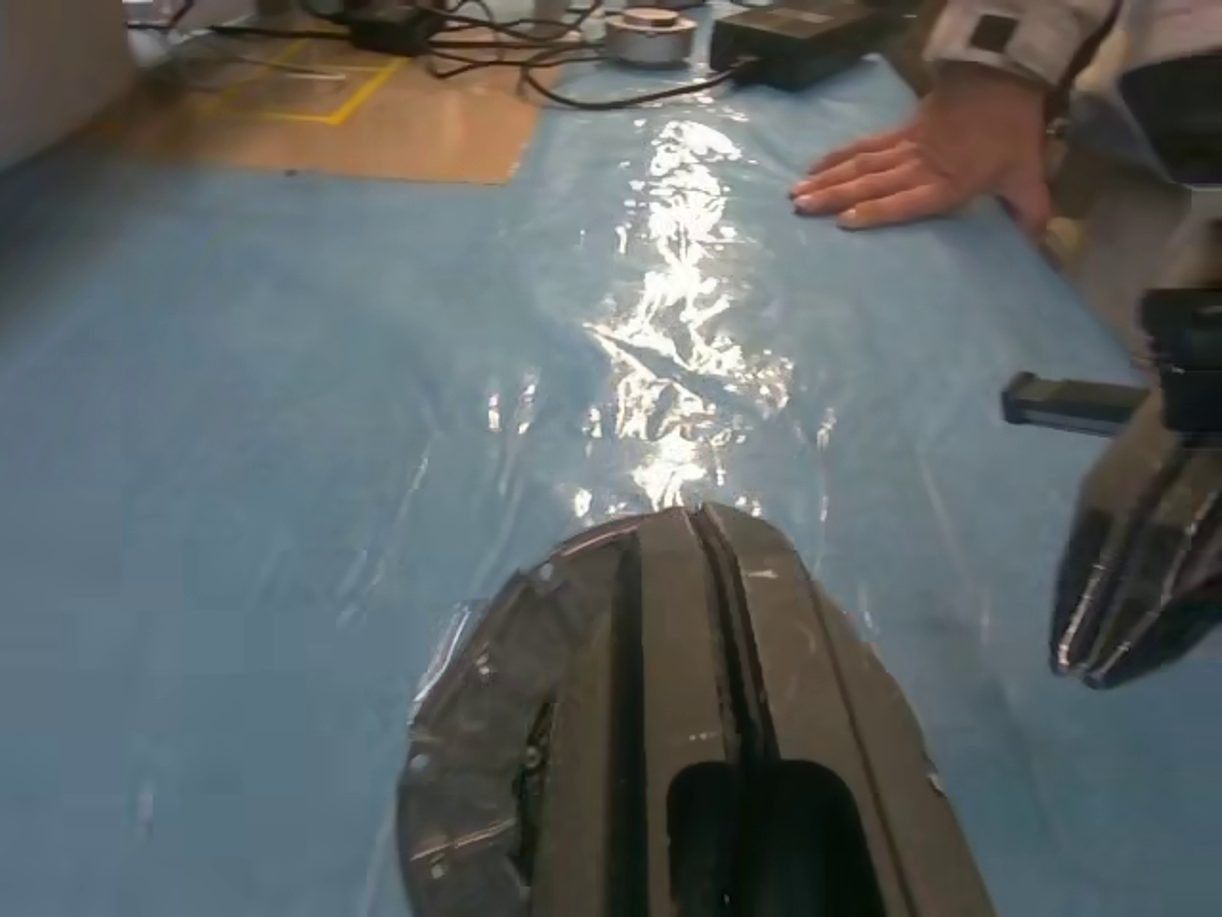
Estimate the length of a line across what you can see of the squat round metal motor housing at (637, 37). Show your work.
True size ≈ 7.9 cm
Endpoints: (606, 37), (694, 37)
Size in pixels = 694 - 606 = 88 px
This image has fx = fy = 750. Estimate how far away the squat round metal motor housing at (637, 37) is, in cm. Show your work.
Depth = focal length · true size / size in pixels = 750 · 7.9 / 88 = 67.3 cm
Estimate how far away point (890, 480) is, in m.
0.29
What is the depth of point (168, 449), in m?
0.28
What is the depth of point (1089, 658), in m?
0.14
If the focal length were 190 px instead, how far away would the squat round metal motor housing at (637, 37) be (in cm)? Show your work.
Depth = focal length · true size / size in pixels = 190 · 7.9 / 88 = 17.1 cm
